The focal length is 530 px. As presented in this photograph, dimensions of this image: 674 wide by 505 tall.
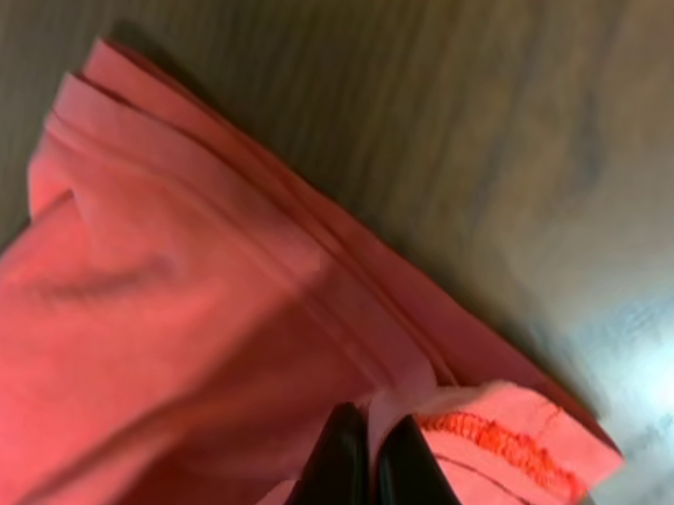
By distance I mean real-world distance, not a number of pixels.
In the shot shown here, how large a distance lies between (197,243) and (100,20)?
7.5 centimetres

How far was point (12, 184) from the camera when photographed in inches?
7.37

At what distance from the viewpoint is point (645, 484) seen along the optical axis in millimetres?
145

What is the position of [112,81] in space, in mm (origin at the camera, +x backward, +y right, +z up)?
(-162, -67, 51)

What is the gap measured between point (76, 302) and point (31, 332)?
0.022 m

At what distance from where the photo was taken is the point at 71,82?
0.543ft

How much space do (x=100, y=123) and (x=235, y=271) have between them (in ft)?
0.199

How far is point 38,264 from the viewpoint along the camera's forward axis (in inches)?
7.11

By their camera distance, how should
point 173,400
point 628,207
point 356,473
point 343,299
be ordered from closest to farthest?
1. point 356,473
2. point 628,207
3. point 343,299
4. point 173,400

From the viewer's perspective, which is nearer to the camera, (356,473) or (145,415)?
(356,473)

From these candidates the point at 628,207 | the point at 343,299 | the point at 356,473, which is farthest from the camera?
the point at 343,299

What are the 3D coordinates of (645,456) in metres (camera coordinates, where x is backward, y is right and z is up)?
(-0.143, 0.086, -0.057)

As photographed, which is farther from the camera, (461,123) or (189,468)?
(189,468)

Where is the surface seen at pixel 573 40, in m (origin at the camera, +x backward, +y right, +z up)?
(-0.129, 0.059, 0.053)

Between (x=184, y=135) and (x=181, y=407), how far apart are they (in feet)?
0.289

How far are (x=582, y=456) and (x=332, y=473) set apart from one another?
106 mm

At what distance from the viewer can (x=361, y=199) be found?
0.500ft

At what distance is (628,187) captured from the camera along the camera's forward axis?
0.131 meters

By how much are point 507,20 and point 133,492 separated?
0.192 m

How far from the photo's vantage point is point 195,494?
0.182 metres

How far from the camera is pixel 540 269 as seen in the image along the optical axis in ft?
0.465

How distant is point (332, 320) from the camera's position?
0.158 m
